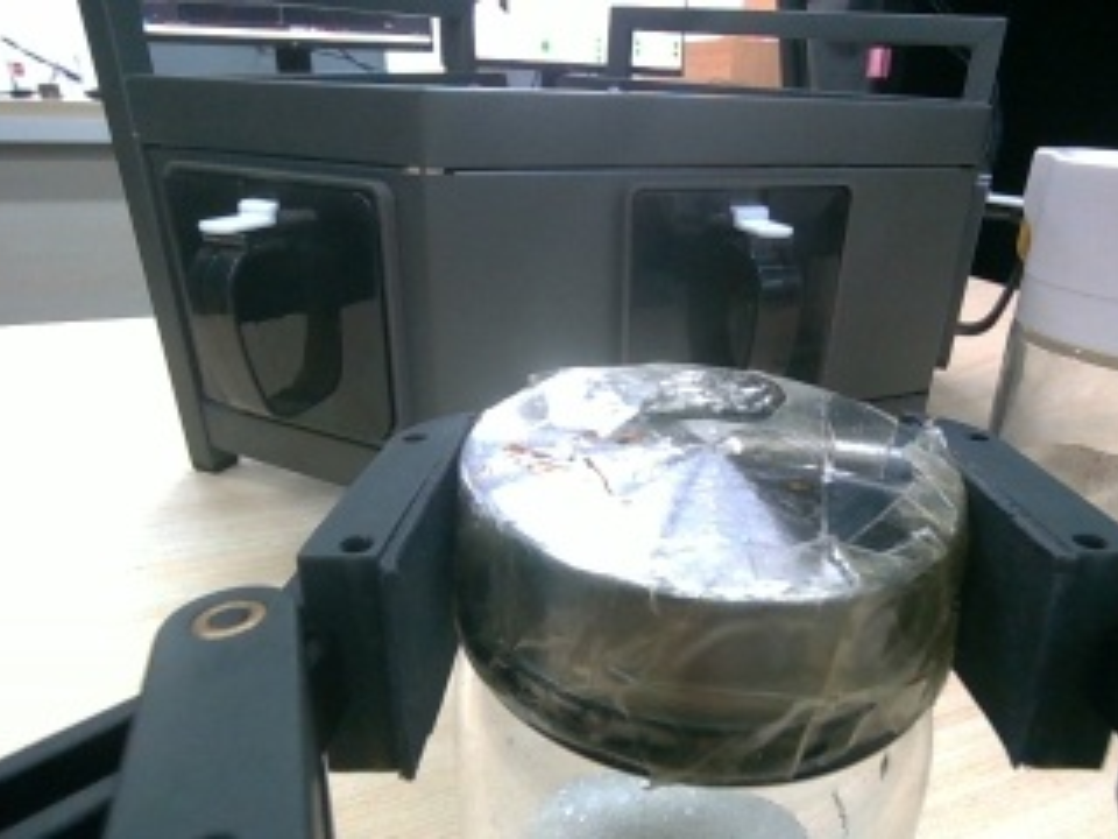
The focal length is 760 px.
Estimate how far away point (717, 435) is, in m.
0.09
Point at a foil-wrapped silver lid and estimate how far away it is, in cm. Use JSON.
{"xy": [710, 543], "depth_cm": 7.2}
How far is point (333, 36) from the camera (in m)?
1.71
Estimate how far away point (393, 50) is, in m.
1.81
